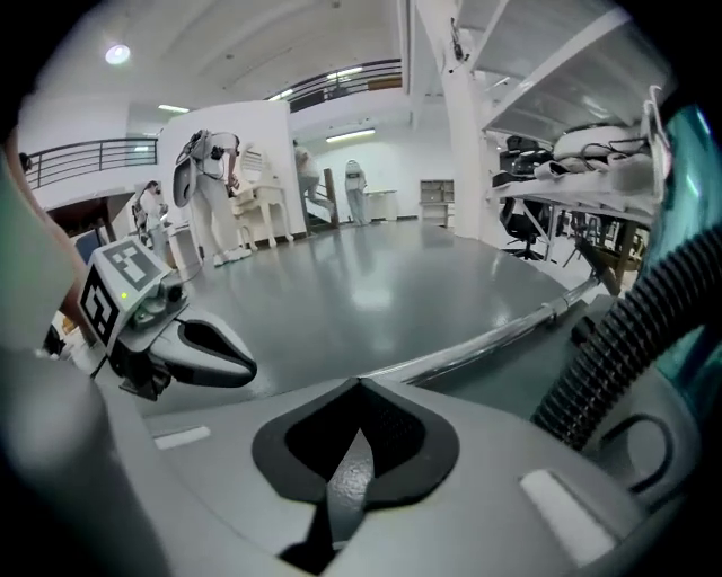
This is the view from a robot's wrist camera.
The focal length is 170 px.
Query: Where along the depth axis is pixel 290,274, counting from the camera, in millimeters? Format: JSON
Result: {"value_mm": 756}
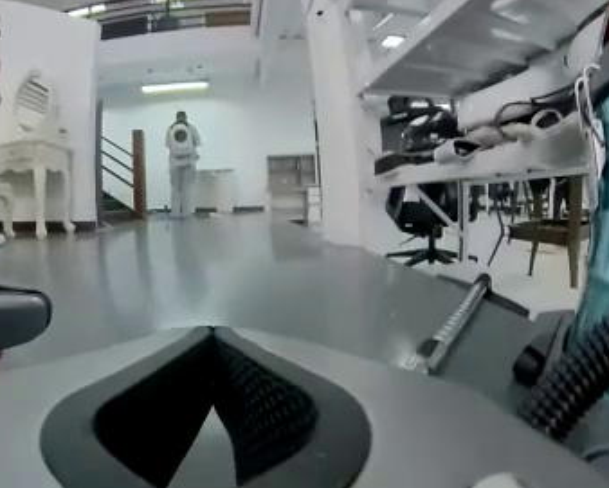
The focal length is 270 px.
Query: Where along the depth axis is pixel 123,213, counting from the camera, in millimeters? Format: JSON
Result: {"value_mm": 3012}
